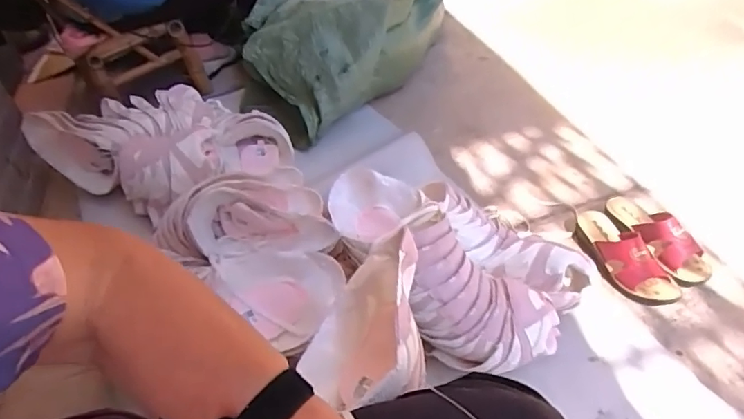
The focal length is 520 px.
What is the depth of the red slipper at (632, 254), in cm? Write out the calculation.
Edge pixels: (586, 210), (660, 305)
True size across the view ≈ 22.2 cm
Size in the image = √((660 − 586)² + (305 − 210)²) = 120 px
Depth = focal length × true size / size in the image = 520 × 22.2 / 120 = 96.2 cm
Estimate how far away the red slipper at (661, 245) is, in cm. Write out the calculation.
Edge pixels: (616, 196), (706, 281)
True size across the view ≈ 23.6 cm
Size in the image = √((706 − 616)² + (281 − 196)²) = 124 px
Depth = focal length × true size / size in the image = 520 × 23.6 / 124 = 99.0 cm
